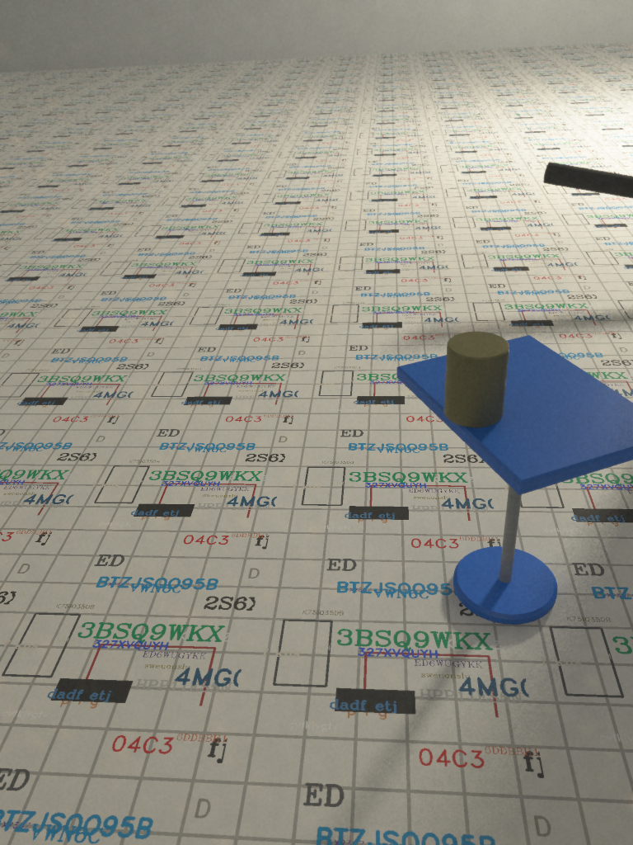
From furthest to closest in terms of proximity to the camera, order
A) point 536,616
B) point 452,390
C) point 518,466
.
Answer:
point 536,616 > point 452,390 > point 518,466

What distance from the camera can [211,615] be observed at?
17.10 inches

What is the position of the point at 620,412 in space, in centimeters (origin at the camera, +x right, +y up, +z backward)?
(14.5, 0.5, -35.2)

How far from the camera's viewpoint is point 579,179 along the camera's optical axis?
30.69 inches

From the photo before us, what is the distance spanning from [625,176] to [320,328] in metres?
0.362

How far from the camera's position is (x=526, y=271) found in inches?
33.87

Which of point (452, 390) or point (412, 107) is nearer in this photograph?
point (452, 390)

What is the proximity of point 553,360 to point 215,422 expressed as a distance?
30.5 cm

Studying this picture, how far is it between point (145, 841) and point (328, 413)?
36.1 centimetres

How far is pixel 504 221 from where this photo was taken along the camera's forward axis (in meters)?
1.020

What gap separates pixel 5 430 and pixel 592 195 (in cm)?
89.6

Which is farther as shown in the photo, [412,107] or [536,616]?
[412,107]

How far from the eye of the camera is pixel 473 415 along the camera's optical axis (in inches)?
13.50

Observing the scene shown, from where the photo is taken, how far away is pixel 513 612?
41.3 centimetres

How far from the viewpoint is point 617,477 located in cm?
52.4

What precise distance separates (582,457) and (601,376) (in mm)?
354

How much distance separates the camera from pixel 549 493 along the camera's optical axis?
513 mm

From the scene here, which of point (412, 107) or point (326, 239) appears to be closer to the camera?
point (326, 239)

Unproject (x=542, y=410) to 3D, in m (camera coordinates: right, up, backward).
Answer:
(0.110, 0.006, -0.357)

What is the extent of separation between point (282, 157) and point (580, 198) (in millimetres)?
592

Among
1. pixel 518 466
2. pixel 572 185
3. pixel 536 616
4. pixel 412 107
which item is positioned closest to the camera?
pixel 518 466

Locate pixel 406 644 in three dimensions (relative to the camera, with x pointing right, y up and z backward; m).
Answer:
(0.050, -0.123, -0.408)

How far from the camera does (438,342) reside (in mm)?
719
